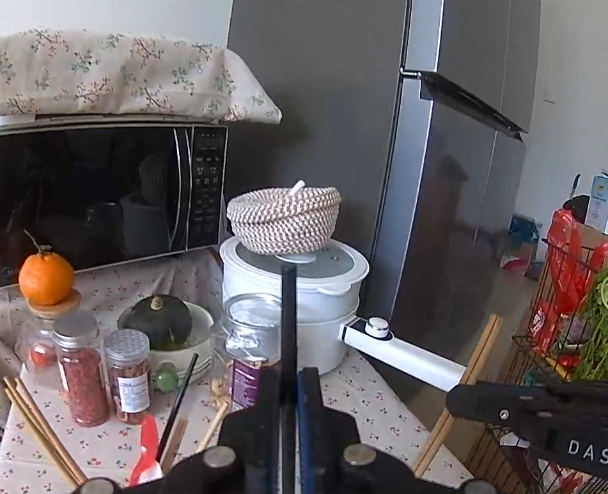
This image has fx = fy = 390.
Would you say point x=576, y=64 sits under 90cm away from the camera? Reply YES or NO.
NO

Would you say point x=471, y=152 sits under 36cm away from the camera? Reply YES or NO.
NO

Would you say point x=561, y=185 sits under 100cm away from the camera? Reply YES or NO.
NO

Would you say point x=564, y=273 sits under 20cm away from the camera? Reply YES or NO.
NO

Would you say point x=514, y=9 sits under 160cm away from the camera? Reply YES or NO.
YES

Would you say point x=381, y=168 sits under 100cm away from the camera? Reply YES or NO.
YES

